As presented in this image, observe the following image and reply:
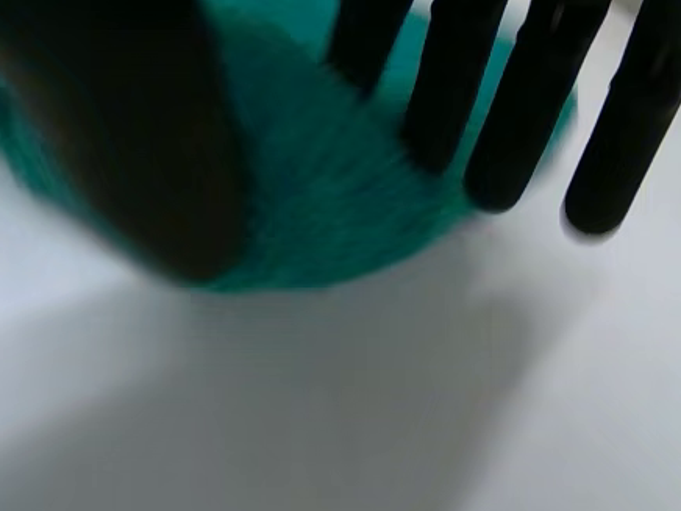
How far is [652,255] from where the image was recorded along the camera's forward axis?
0.824ft

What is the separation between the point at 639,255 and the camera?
9.69 inches

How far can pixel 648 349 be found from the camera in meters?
0.203

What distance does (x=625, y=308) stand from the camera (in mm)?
214
